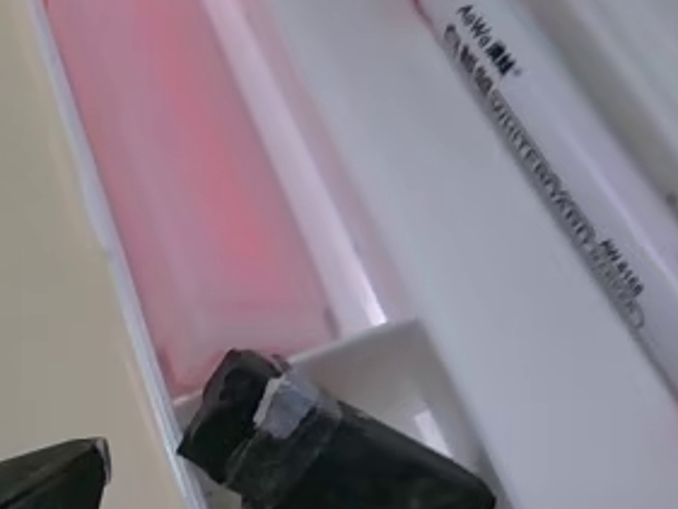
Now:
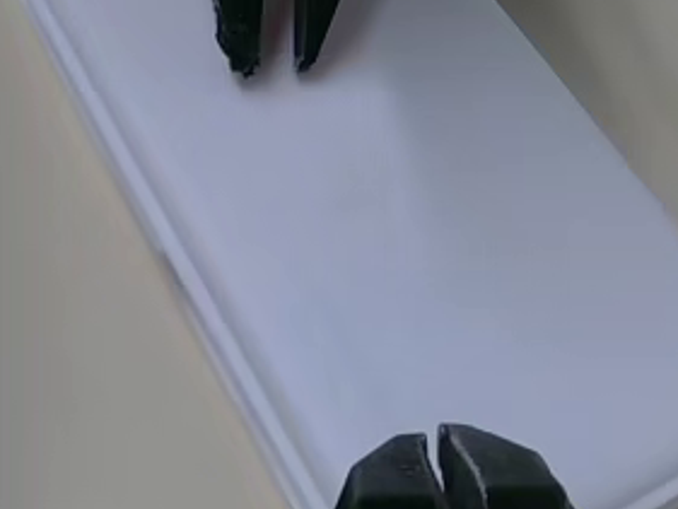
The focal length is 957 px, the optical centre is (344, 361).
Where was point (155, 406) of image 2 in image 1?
out of view
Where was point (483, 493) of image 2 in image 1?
on the gripper
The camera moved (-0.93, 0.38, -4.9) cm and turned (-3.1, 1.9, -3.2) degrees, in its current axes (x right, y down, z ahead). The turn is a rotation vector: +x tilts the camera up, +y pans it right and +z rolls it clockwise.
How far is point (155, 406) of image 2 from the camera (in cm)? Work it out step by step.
Same point in image 1: out of view, so can't triangulate
Depth ≈ 18.1 cm
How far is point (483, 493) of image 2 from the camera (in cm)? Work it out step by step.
Same point in image 1: it moves with the camera, so can't triangulate
Depth ≈ 7.3 cm
